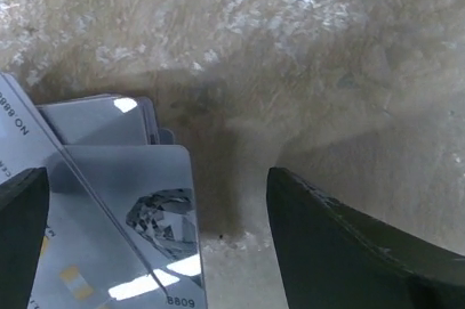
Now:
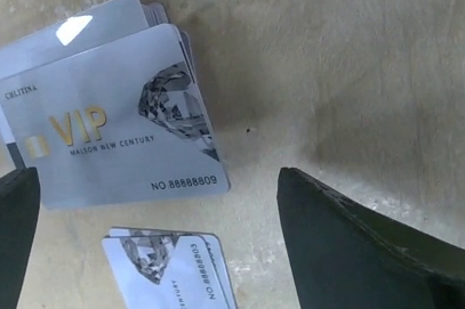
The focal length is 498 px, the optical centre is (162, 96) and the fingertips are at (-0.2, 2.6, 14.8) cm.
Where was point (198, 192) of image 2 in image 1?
out of view
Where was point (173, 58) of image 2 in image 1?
[179, 182]
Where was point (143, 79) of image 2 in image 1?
[140, 192]
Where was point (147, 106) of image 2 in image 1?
[137, 218]
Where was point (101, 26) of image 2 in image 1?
[94, 123]
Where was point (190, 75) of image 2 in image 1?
[191, 201]
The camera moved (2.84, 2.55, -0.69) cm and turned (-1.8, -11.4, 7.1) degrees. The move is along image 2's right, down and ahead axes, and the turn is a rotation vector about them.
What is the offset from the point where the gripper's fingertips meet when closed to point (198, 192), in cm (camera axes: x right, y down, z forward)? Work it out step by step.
In image 1: out of view, so can't triangulate
Depth by eye ≈ 15.4 cm
Right of the camera = (x − centre x) × depth / focal length = (198 − 162) × 15.4 / 498 = 1.1 cm
Down from the camera = (y − centre y) × depth / focal length = (192 − 96) × 15.4 / 498 = 3.0 cm
Offset = (right, down, depth) − fingertips = (1.1, 3.0, 15.4) − (-0.2, 2.6, 14.8) = (1.3, 0.4, 0.6) cm
Between the fingers? yes
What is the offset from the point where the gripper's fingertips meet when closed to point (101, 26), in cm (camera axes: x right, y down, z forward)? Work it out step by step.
In image 1: (94, 123)
Lens distortion: small
Corrected for the turn = (94, 123) rotated by (1.8, 11.4, -7.1) degrees = (196, 109)
Disparity in x = 196 − 101 = 95 px
Pixels from centre = 196 − 162 = 34 px
Depth = (focal length × move right − pixels from centre × move ahead) / disparity = (498 × 2.84 − 34 × (-0.69)) / 95 = (1414.32 − (-23.46)) / 95 = 1437.78 / 95 = 15.1 cm
Right of the camera = (x − centre x) × depth / focal length = (101 − 162) × 15.1 / 498 = -1.8 cm
Down from the camera = (y − centre y) × depth / focal length = (26 − 96) × 15.1 / 498 = -2.1 cm
Offset = (right, down, depth) − fingertips = (-1.8, -2.1, 15.1) − (-0.2, 2.6, 14.8) = (-1.6, -4.7, 0.3) cm
Between the fingers? no
